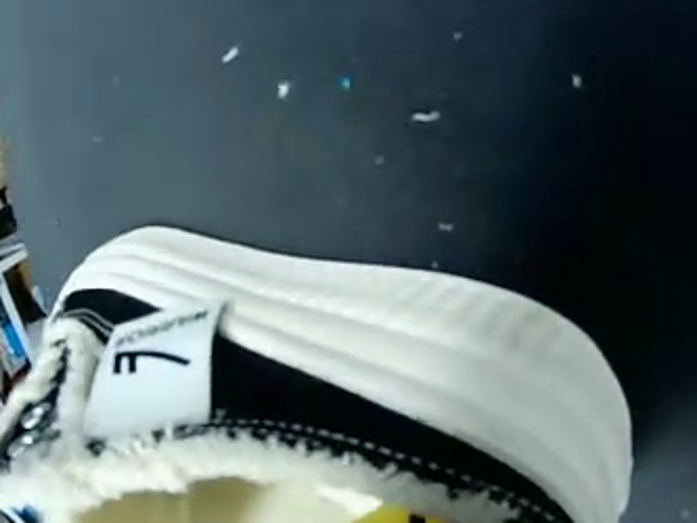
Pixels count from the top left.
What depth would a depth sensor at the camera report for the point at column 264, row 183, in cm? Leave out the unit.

11.9

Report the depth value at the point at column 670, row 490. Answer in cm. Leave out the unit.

7.5

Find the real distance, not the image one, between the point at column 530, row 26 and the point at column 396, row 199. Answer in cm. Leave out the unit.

4.7

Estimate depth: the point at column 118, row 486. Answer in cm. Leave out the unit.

6.9

